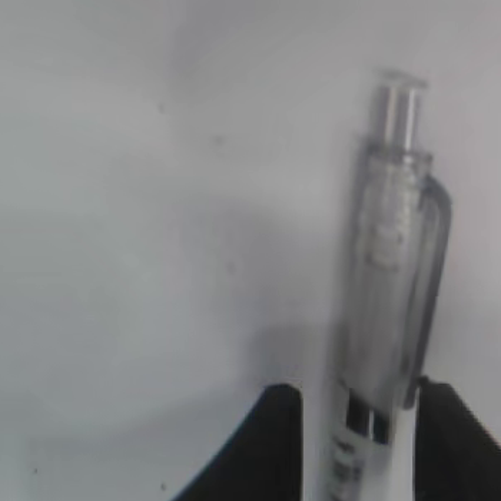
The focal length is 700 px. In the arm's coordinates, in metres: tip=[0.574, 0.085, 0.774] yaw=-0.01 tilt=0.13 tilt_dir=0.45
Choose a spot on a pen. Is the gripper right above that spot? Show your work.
Pen: at (384, 315)
Where the gripper would land: (357, 419)
Offset right in the picture ~ 0.005 m
Offset up in the picture ~ 0.020 m
Picture right, in the arm's axes = (cos(yaw), sin(yaw)) = (cos(-0.01), sin(-0.01)) = (1.000, -0.010)
Picture up, in the arm's axes = (-sin(yaw), cos(yaw)) = (0.010, 1.000)
Move = offset right * picture right + offset up * picture up = 0.005 * (1.000, -0.010) + 0.020 * (0.010, 1.000) = (0.005, 0.020) m
Target = tip + move = (0.574, 0.085) + (0.005, 0.020) = (0.579, 0.105) m
Length of the move = sqrt(0.005**2 + 0.020**2) = 0.021 m
Lined up (within 0.02 m)? 0.021 >= 0.02, so no
